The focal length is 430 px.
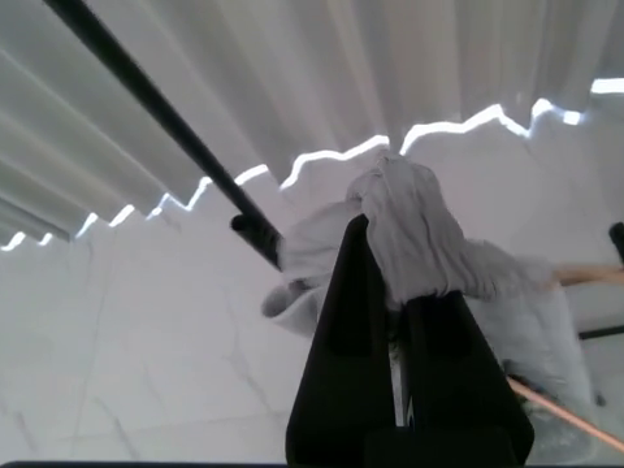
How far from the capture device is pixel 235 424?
1212mm

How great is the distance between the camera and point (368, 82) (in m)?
1.188

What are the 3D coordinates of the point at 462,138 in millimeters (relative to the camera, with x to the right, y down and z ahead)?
(510, -322, 1374)

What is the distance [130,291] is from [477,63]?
4.563 feet

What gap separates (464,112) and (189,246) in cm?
107.1

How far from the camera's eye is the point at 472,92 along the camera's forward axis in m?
1.266

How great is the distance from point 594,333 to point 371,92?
0.884m

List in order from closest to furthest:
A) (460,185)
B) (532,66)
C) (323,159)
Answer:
(532,66), (460,185), (323,159)

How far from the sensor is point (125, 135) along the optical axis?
4.528 feet

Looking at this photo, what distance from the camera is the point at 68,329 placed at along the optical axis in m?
1.597

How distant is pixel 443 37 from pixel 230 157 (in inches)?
32.07

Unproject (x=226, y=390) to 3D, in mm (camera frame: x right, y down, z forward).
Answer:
(-248, 468, 1269)

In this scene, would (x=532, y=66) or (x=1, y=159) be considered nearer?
(x=532, y=66)

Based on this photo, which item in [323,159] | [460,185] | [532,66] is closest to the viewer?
[532,66]

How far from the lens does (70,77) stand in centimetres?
118.9

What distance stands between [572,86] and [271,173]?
39.26 inches

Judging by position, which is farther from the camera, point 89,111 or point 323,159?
point 323,159

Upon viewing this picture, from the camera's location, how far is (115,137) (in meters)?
1.365

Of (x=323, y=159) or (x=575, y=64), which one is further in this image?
(x=323, y=159)

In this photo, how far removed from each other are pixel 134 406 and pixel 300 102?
1085 mm

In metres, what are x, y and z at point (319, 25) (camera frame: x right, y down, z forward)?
(0.022, -0.532, 1.067)

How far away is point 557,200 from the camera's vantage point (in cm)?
117.0

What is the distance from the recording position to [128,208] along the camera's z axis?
1720 mm
